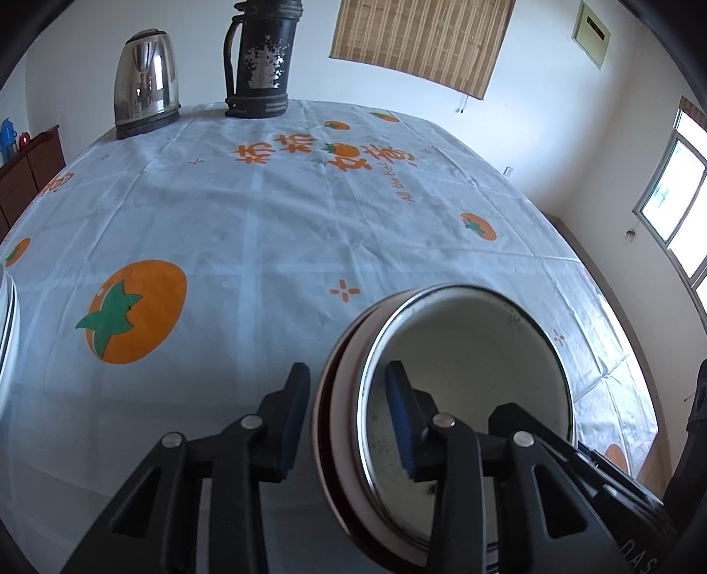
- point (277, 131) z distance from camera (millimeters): 392
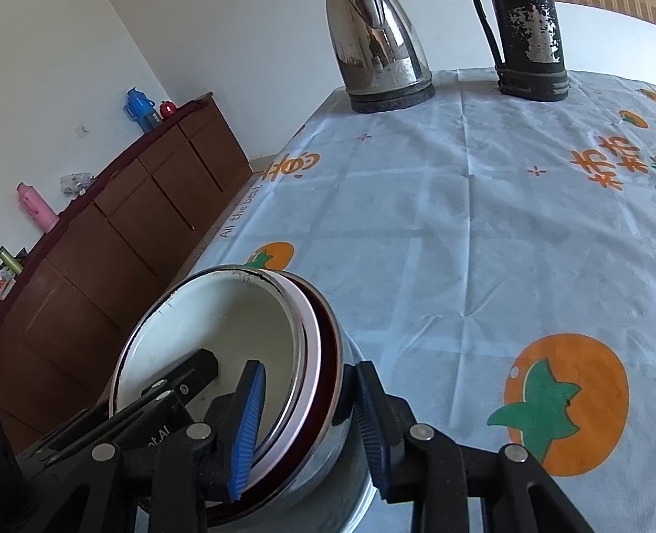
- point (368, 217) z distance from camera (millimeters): 308
